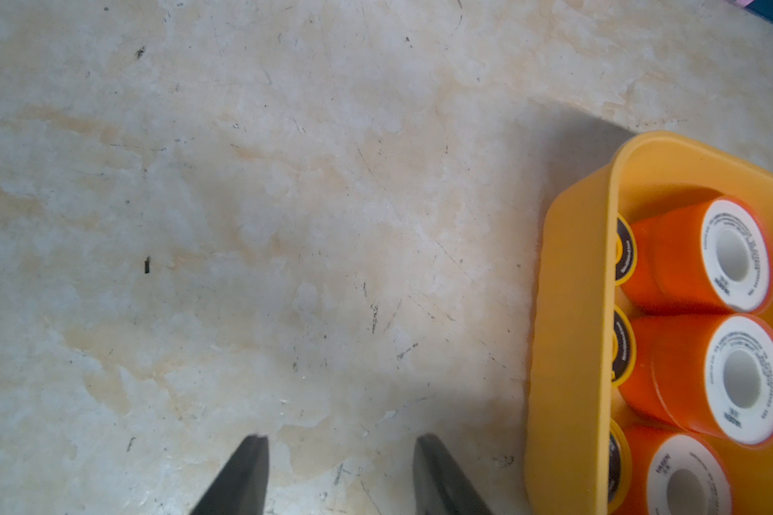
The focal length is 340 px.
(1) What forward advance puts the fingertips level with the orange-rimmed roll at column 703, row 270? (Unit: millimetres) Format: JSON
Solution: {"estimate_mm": 117}
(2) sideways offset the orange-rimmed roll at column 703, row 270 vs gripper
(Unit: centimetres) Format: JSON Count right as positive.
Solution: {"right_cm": 21}
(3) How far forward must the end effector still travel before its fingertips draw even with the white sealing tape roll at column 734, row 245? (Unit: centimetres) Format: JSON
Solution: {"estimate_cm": 14}
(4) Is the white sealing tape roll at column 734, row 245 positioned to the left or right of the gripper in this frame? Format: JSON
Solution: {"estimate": "right"}
